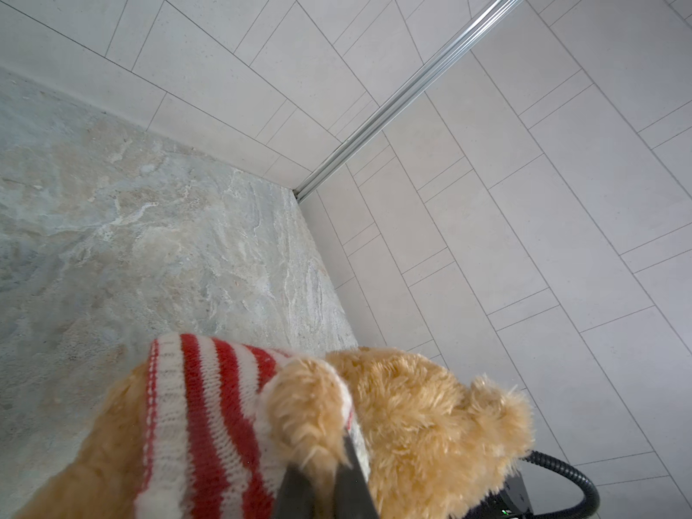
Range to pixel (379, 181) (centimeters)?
84.0 centimeters.
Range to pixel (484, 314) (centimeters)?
69.2 centimeters.
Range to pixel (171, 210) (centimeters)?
48.5 centimeters.
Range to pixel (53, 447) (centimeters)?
23.7 centimeters.
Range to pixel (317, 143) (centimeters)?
82.1 centimeters.
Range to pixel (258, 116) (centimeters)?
65.7 centimeters.
